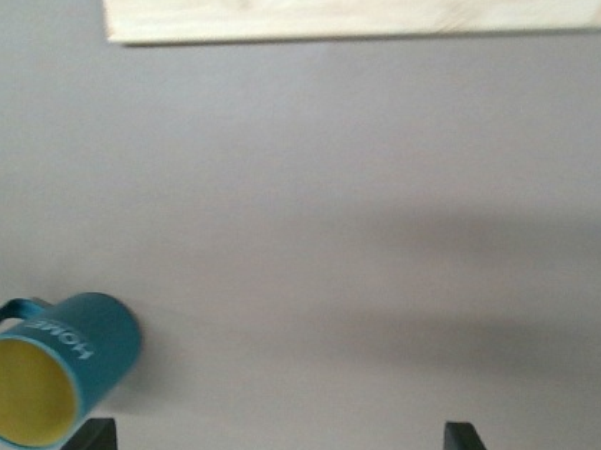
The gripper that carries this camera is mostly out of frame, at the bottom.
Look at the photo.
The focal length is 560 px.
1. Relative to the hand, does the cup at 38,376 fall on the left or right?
left
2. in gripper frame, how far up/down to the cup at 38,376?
down by 64 mm
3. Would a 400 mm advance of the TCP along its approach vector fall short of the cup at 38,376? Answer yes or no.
no
